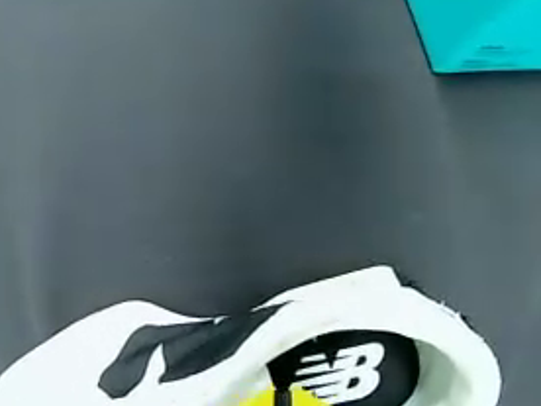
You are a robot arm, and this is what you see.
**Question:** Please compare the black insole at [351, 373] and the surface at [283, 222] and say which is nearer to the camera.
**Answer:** the black insole at [351, 373]

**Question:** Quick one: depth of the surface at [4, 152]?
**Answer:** 24.7 cm

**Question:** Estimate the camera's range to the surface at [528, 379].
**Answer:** 24.5 cm

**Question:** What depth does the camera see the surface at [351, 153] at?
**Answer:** 25.8 cm

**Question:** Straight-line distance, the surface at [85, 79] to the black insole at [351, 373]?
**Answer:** 25.1 cm

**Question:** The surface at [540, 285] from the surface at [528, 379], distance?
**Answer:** 7.3 cm

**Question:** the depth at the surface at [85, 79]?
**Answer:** 25.6 cm

